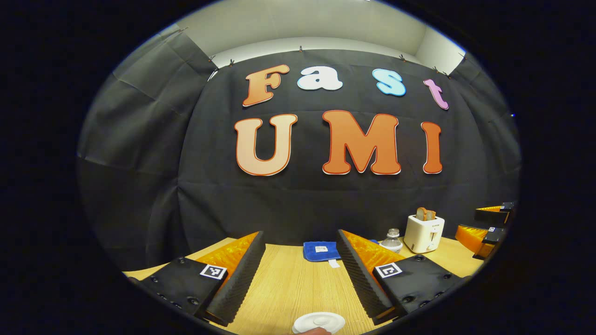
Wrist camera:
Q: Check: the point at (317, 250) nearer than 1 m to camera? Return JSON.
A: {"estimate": true}
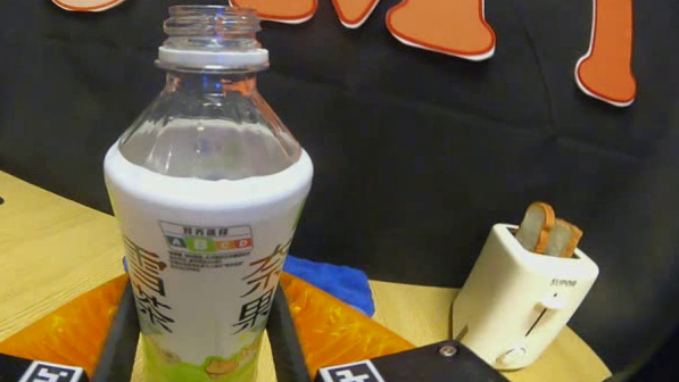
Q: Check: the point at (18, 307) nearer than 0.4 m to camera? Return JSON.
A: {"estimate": true}
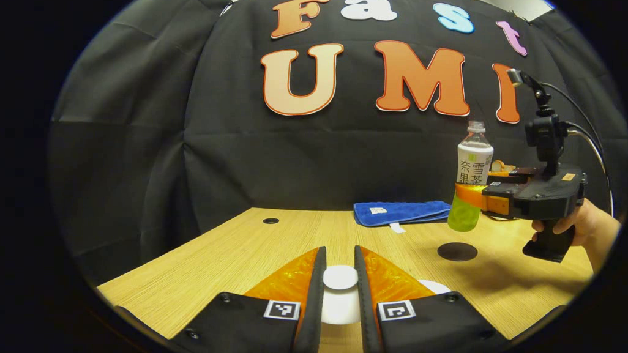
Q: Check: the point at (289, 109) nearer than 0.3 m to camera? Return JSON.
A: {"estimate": false}
